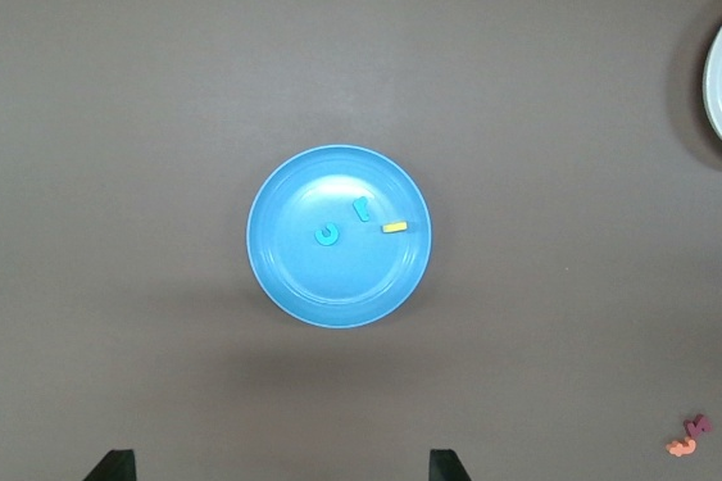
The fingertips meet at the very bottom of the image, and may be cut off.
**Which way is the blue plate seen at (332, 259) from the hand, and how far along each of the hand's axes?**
29 millimeters to the right, 42 millimeters up and 399 millimeters forward

